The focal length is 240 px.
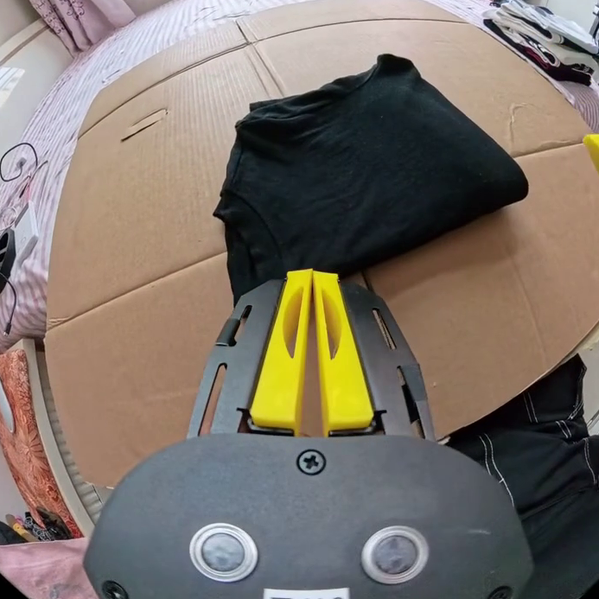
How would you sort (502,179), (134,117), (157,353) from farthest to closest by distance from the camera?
(134,117)
(157,353)
(502,179)

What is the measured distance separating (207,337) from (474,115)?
0.468 meters

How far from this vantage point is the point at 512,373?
0.191 m

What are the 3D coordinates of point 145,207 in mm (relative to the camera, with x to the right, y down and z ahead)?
(-221, -126, 290)

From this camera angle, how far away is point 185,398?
237mm

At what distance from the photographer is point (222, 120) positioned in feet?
0.983

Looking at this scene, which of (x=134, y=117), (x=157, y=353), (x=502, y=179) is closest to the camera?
(x=502, y=179)

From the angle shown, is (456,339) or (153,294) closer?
(456,339)

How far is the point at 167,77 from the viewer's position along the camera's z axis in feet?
1.188

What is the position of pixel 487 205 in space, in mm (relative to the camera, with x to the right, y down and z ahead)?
(193, -91, 190)

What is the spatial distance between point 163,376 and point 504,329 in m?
0.371

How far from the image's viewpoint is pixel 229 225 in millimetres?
249

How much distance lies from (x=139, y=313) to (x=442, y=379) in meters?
0.342

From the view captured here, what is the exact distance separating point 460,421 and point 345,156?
30.2cm

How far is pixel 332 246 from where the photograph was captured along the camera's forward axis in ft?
0.728

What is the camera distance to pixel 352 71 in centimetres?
27.8

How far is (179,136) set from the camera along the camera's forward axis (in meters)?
0.308

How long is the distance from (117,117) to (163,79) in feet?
0.465

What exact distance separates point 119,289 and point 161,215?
11.4cm

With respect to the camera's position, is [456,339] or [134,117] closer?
[456,339]

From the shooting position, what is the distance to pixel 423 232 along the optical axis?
207mm

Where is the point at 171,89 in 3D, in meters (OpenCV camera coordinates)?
(-0.277, -0.433, 0.347)
